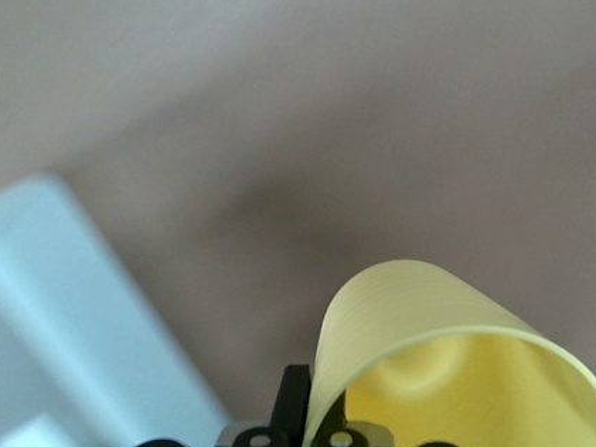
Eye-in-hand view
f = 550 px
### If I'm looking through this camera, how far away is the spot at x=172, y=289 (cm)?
32.7 cm

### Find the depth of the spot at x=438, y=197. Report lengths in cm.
31.7 cm

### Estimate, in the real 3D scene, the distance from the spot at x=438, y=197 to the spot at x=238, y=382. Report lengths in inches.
6.6 in

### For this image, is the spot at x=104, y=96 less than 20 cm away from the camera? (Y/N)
N

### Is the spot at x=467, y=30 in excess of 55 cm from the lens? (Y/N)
N

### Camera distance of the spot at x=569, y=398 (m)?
0.153 m

